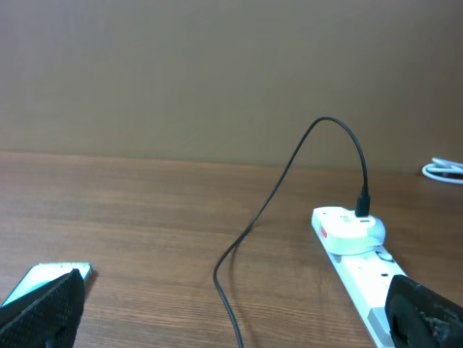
Prompt: How far ahead of the fingertips is the phone near column 43, row 272, measured along the gripper's pointing direction?
[a] 13.6 cm
[b] 27.4 cm
[c] 19.3 cm
[d] 38.8 cm
Response: c

Prompt: Should the end effector go left or right so it's aligned with the phone near column 43, row 272?
[a] right
[b] left
Response: b

